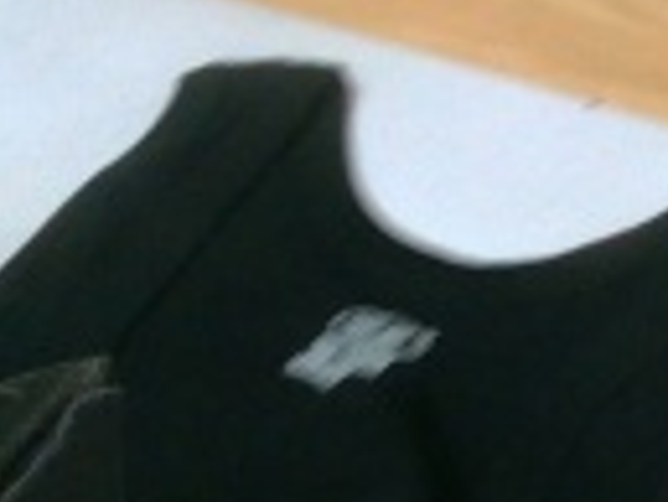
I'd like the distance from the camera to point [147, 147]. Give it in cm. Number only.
34

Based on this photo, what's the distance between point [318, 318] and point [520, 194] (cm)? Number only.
7

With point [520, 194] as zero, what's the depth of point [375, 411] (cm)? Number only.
-5

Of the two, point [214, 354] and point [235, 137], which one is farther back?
point [235, 137]

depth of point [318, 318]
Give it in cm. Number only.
28

